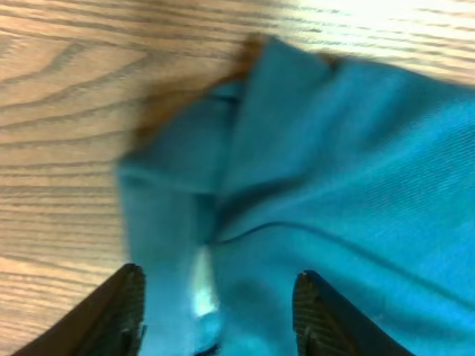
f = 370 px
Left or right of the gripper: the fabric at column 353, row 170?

right

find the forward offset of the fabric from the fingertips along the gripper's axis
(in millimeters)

72

